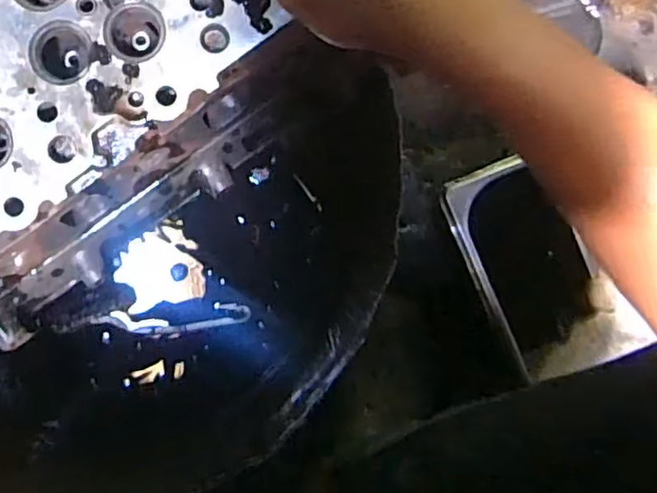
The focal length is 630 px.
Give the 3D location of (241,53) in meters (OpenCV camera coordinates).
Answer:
(-0.060, -0.130, 0.406)

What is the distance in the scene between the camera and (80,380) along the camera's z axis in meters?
0.686

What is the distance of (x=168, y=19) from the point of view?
39.1cm

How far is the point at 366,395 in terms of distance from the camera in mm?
713

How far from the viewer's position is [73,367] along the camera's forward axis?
682 millimetres

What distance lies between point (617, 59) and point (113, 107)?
0.639 metres

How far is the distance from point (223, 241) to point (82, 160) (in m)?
0.311

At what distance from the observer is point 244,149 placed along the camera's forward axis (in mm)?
515

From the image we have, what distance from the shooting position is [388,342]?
728 millimetres

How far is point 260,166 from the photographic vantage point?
0.695 meters

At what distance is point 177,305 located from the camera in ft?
2.300

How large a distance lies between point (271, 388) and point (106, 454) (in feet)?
0.652

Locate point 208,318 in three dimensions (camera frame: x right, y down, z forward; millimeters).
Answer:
(-140, 78, 710)

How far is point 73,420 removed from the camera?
2.257ft

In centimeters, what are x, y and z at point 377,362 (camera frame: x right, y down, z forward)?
(4.3, 11.9, 71.8)
